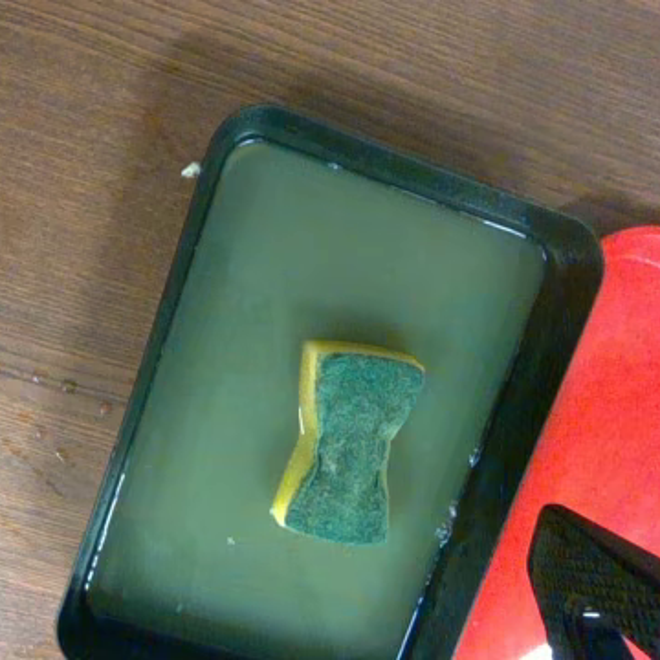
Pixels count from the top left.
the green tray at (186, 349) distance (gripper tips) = 20.7 cm
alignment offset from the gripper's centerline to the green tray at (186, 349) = 2.9 cm left; 6.7 cm down
